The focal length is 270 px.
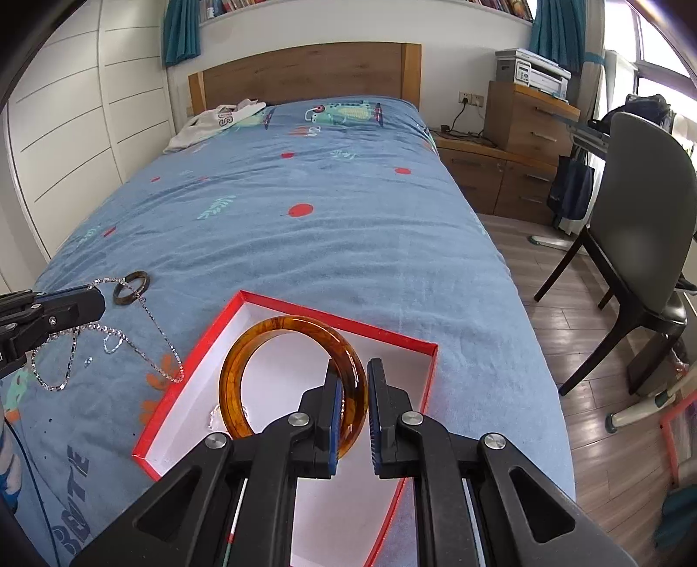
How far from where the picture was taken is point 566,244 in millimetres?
1250

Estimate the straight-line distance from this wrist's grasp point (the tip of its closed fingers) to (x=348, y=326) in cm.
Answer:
10.9

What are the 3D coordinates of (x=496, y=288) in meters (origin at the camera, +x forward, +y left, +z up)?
(0.325, -0.191, 0.012)

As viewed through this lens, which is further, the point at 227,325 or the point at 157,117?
the point at 157,117

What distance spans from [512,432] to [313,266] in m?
0.294

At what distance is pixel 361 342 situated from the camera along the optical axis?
9.55 inches

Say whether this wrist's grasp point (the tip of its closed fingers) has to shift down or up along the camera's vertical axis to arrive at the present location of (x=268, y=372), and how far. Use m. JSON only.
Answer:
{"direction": "down", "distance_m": 0.035}

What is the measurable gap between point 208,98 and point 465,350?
211.9 cm

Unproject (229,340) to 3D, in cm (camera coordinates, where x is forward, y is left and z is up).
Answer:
(25.8, 13.1, -4.5)

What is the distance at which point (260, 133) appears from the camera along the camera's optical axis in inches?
39.94

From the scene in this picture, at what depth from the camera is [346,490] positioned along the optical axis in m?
0.167

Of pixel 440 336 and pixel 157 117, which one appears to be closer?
pixel 440 336

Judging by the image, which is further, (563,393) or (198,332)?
(563,393)

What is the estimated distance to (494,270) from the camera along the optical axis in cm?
35.5

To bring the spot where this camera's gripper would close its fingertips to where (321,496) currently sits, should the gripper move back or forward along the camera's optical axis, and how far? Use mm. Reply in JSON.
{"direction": "forward", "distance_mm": 35}

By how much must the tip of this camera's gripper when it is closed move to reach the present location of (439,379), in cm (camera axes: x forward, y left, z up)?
(10.0, -7.6, -3.8)

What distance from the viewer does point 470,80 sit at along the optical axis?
1.173 metres

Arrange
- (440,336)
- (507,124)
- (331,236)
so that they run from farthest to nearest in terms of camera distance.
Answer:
1. (507,124)
2. (331,236)
3. (440,336)

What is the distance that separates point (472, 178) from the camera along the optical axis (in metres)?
1.320

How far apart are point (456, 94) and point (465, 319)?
1.732m

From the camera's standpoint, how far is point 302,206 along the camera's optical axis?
467mm

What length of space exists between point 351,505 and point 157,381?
9.12 inches

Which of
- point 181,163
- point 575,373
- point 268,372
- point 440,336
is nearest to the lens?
point 268,372

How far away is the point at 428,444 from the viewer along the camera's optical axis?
0.067 meters

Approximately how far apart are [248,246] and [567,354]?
1100mm

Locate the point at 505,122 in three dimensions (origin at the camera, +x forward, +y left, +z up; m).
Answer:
(1.093, -0.848, 0.980)

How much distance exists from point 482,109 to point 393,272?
1.747 m
